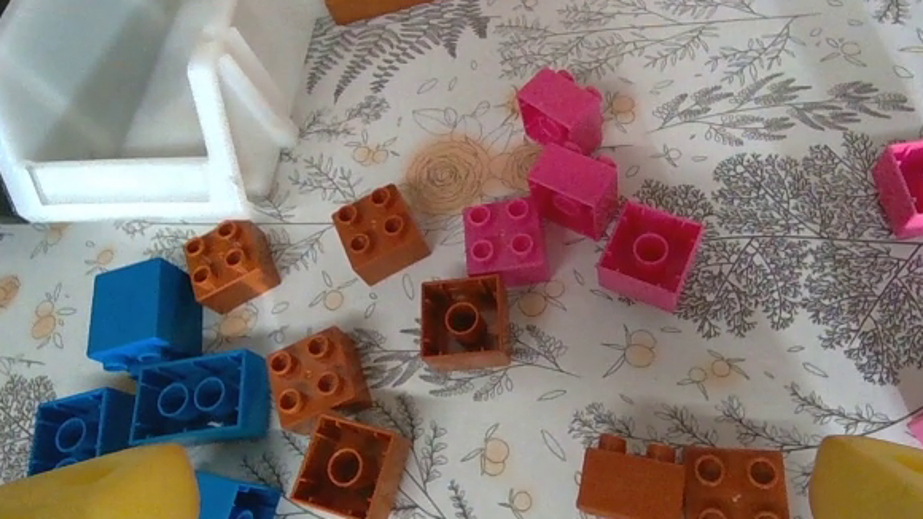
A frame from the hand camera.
Input: The blue bricks: how far in front of the fingers, along the direction the hand points?
Output: Roughly 128 millimetres.
Input: How big is the sideways gap from the hand to the blue bricks, and which way?
Output: 119 millimetres to the left.
